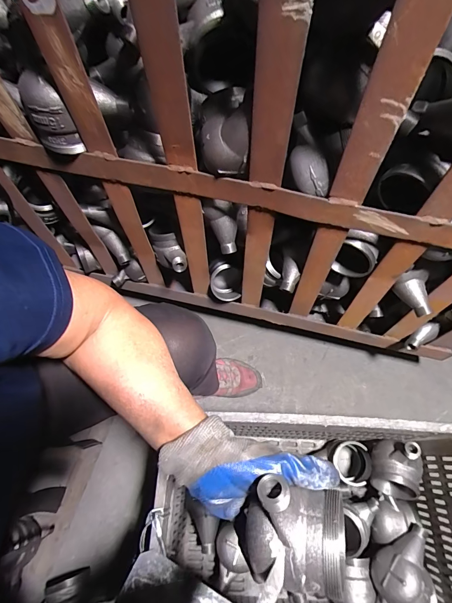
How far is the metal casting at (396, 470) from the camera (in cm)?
59.1
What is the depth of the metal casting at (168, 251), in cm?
62.2
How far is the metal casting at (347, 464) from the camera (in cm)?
67.8
